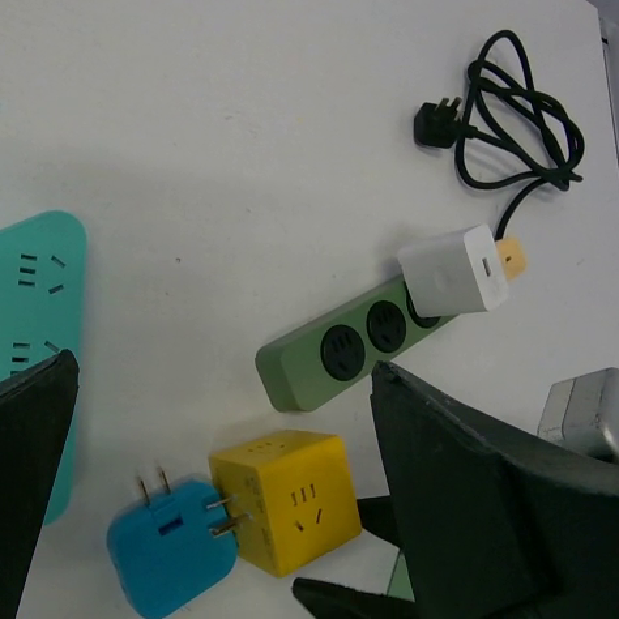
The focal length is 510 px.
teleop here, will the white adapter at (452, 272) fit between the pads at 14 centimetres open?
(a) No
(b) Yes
b
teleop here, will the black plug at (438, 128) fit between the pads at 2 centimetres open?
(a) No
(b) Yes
a
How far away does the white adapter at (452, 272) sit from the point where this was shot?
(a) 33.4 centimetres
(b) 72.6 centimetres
a
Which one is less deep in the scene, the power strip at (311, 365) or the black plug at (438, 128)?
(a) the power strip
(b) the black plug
a
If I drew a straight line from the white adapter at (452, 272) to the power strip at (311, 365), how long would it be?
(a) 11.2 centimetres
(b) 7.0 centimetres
a
